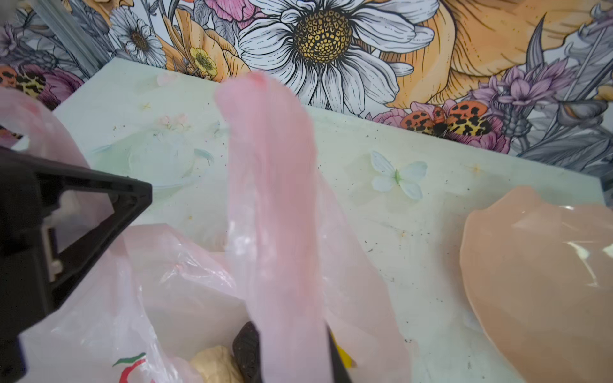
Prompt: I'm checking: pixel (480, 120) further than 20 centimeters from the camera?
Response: yep

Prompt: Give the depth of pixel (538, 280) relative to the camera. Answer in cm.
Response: 30.5 centimeters

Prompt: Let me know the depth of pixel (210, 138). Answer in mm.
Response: 446 millimeters

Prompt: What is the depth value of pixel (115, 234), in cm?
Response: 12.4 centimeters

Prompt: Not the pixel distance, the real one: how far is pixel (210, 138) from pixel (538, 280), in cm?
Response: 59.0 centimeters

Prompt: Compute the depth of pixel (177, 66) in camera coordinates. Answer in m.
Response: 0.533 meters

